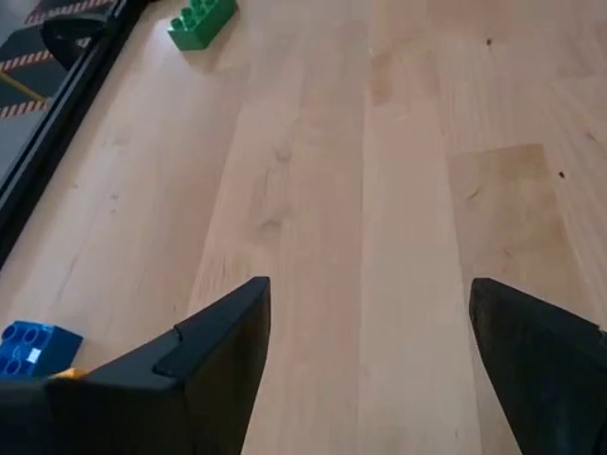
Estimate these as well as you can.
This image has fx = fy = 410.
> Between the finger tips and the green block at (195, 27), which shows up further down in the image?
the finger tips
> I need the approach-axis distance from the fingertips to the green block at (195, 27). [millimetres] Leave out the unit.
292
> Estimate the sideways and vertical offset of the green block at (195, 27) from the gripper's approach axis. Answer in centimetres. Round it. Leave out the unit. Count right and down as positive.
(-13, -10)
